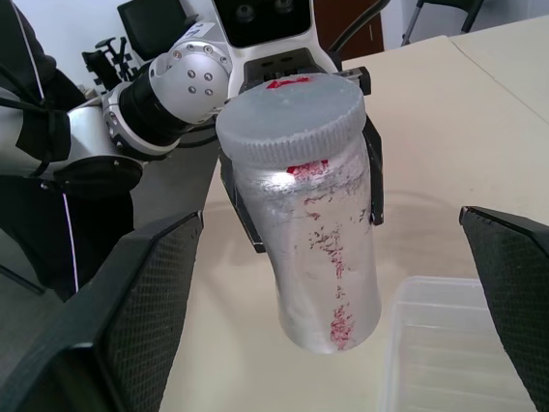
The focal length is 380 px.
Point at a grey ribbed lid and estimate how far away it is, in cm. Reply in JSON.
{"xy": [267, 131], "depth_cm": 10.9}
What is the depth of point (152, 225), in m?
0.084
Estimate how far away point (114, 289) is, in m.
0.061
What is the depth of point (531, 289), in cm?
7.3
